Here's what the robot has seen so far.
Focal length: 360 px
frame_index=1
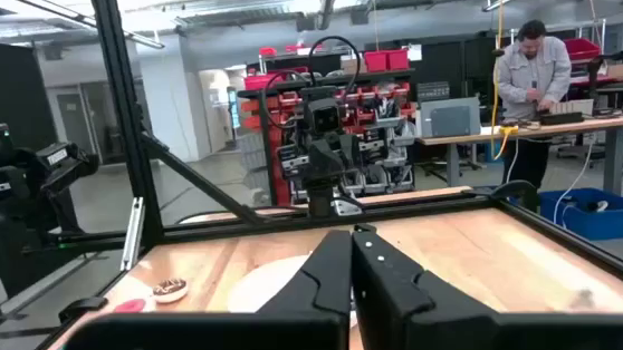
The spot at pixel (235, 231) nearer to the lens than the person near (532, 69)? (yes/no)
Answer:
Yes
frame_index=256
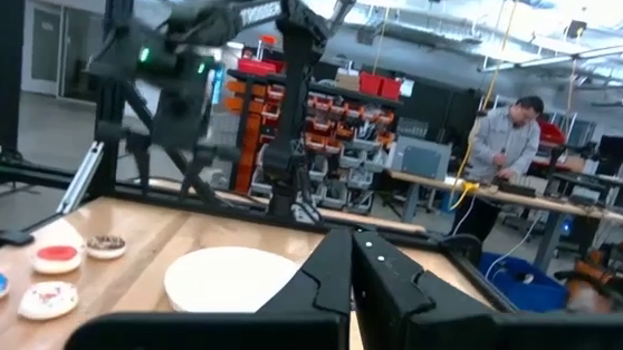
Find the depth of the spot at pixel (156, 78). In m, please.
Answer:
~0.44 m
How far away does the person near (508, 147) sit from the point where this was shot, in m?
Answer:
~2.44 m
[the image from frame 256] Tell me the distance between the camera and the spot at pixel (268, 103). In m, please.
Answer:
~2.75 m
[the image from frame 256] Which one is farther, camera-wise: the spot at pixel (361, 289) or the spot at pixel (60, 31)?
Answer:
The spot at pixel (60, 31)
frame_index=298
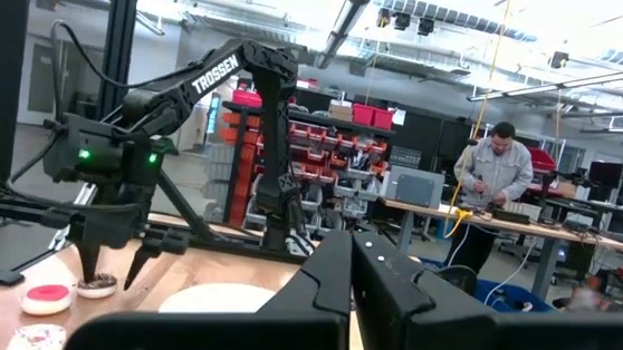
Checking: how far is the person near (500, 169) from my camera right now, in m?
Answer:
~2.47 m
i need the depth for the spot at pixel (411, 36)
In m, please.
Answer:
~4.41 m
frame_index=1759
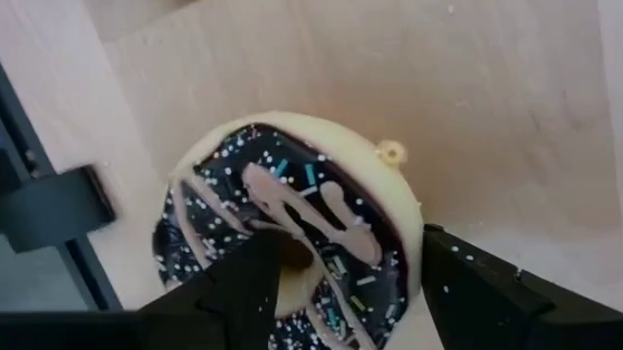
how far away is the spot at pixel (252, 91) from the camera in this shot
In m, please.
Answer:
~0.12 m
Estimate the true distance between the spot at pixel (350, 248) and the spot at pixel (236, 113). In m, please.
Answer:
~0.06 m
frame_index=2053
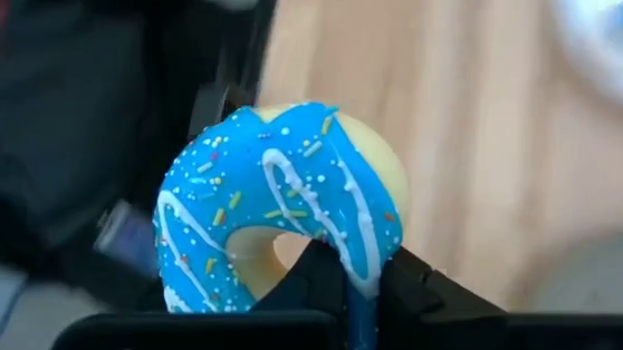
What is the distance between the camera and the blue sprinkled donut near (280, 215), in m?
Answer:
~0.09 m
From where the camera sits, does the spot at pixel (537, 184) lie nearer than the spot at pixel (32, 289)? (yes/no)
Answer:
Yes
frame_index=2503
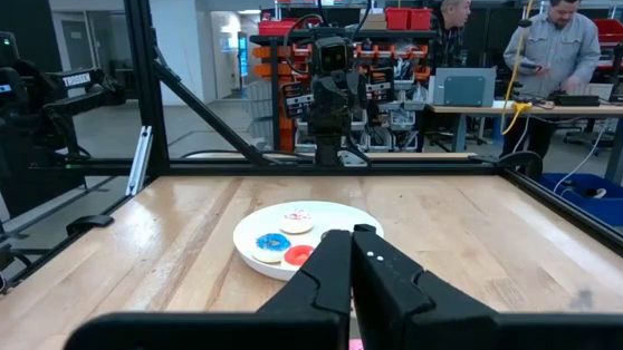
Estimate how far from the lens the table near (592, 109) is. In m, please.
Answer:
~2.21 m
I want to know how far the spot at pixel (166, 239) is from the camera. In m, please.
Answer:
~0.49 m
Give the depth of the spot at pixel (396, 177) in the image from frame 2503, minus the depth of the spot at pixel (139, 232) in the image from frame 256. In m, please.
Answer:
0.15 m
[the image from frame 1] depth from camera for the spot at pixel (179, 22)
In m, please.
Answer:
~4.74 m
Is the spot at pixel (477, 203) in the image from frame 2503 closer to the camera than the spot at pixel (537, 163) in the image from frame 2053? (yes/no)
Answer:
No
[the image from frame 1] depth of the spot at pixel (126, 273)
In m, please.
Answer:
~0.62 m
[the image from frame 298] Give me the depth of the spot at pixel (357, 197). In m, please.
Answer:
~2.41 m
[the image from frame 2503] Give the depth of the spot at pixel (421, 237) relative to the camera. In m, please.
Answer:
~0.48 m
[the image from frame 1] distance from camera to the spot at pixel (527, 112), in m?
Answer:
~2.38 m
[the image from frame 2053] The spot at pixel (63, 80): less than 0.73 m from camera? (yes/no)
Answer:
Yes
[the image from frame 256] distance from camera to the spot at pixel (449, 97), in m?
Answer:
~3.97 m
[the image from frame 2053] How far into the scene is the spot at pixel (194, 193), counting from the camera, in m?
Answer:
~0.09 m
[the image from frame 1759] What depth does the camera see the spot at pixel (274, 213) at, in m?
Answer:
~0.09 m
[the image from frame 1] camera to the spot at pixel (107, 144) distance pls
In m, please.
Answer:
~4.67 m
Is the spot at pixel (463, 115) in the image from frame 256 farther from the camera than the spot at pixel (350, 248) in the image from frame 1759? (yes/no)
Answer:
Yes
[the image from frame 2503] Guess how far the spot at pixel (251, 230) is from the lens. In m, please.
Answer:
~0.48 m
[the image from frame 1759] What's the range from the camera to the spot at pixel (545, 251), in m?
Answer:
~0.11 m
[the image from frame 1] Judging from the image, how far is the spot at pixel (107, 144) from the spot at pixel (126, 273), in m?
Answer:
~4.70 m
